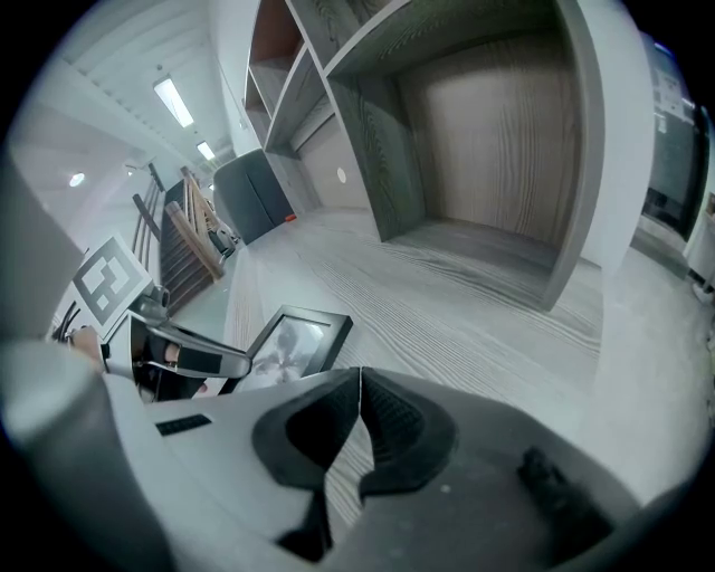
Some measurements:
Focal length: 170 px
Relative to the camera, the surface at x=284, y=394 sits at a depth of 6.8 centimetres.
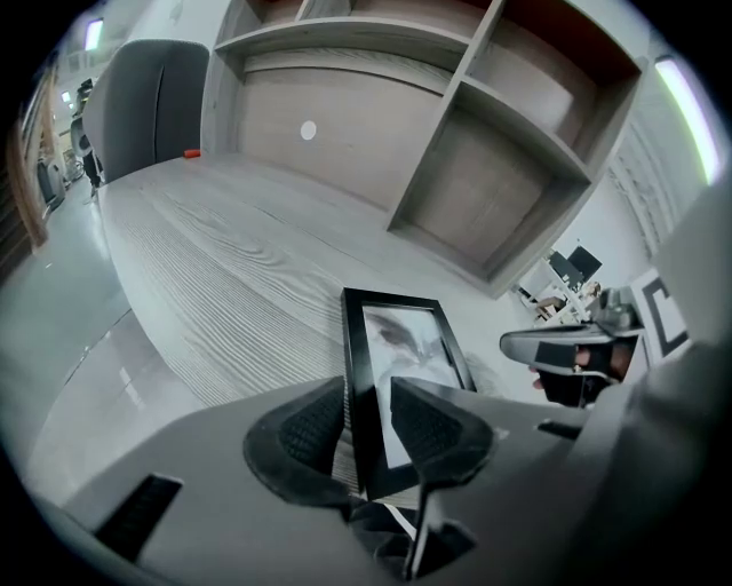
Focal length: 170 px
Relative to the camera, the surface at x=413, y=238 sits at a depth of 32.4 centimetres.
